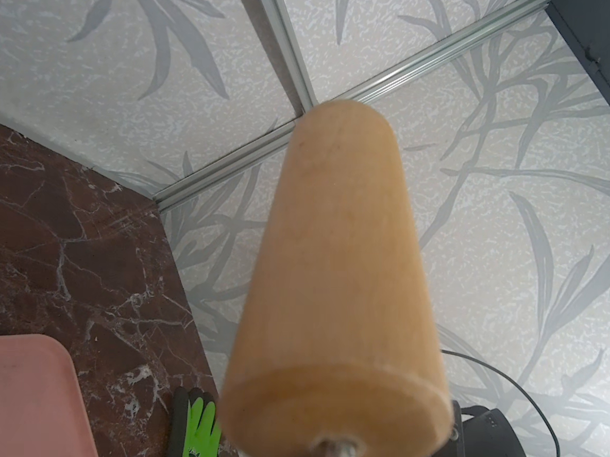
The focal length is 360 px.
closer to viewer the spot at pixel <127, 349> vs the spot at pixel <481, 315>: the spot at pixel <127, 349>
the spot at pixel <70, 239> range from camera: 52 centimeters
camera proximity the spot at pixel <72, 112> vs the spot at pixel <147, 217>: the spot at pixel <72, 112>
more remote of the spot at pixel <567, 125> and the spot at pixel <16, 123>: the spot at pixel <567, 125>
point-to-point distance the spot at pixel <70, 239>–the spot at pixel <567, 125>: 90 centimeters
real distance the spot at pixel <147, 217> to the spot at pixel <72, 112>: 21 centimeters
